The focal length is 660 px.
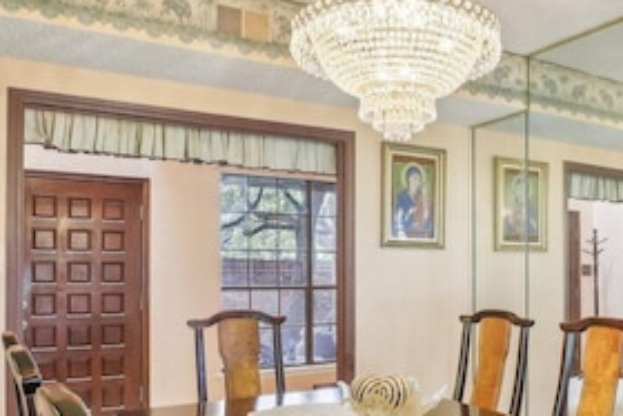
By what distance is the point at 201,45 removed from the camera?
3.12 metres

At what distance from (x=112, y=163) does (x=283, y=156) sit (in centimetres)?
215

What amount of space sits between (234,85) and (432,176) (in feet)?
4.39

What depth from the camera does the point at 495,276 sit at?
4.15 m

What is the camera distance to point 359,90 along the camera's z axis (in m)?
2.06

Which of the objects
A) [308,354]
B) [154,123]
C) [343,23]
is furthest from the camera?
[308,354]

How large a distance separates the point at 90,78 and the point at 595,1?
7.94ft

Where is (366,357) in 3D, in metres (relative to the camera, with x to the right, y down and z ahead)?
(0.33, 0.88, 3.80)

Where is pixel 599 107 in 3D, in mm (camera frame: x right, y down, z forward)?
(1680, -584, 3670)

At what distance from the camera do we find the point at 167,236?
5541mm

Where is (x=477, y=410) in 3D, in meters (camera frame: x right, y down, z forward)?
(0.60, 0.74, 2.28)

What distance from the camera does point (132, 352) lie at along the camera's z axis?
5477mm

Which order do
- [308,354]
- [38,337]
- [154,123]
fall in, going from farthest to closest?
1. [308,354]
2. [38,337]
3. [154,123]

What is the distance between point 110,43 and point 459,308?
2.48 metres

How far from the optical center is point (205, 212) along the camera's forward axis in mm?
5691

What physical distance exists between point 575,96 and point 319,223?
124 inches

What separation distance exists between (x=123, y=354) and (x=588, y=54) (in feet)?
13.5

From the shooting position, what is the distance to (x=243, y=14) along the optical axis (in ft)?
10.6

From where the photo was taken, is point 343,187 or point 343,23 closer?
point 343,23

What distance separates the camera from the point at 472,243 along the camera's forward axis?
13.8ft

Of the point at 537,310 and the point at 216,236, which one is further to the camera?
the point at 216,236

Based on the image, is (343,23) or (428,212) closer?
(343,23)

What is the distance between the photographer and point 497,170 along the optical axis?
4201 mm
